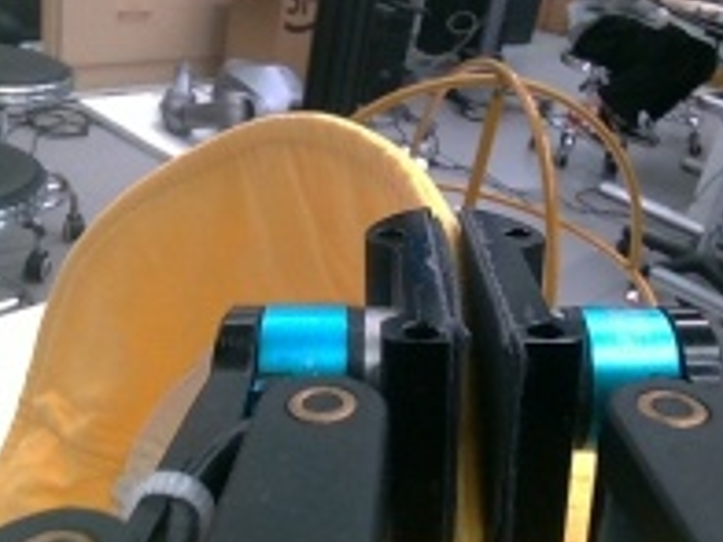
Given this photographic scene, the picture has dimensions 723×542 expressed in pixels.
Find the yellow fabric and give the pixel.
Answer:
(215, 245)

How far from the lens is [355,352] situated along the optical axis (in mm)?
83

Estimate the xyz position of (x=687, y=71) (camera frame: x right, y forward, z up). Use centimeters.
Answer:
(125.6, 303.1, 76.7)

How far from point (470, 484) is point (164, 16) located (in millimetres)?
3310

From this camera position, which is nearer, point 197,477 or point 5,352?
point 197,477

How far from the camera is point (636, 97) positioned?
3145 mm

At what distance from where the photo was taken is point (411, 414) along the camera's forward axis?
81mm

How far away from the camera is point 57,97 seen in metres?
1.705

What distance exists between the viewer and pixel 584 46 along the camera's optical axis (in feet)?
10.305

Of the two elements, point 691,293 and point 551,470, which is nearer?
point 551,470

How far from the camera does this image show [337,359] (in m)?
0.083

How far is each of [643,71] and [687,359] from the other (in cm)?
328.3

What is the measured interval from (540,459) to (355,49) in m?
1.452

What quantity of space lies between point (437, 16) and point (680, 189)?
1654 mm

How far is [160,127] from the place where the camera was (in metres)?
2.746

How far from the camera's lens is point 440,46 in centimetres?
427.3

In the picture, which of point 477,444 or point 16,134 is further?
point 16,134

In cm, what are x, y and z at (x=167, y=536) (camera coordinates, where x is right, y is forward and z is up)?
(-1.4, 6.1, -2.0)
